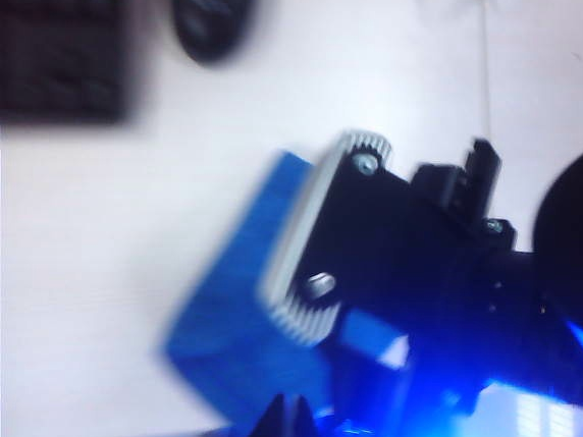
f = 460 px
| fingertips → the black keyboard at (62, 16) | 28.9 cm |
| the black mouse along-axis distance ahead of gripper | 26.8 cm |
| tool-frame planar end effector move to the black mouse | left 7.4 cm, then up 5.6 cm |
